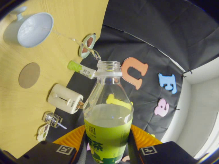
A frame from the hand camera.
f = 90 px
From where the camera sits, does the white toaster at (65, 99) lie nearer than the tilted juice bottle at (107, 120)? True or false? false
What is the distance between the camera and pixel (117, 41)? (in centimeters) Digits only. 89
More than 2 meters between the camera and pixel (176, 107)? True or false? false
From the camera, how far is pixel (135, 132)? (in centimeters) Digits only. 10
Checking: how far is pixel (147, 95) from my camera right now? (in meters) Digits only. 0.91
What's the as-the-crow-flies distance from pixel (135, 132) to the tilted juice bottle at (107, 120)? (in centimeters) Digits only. 5
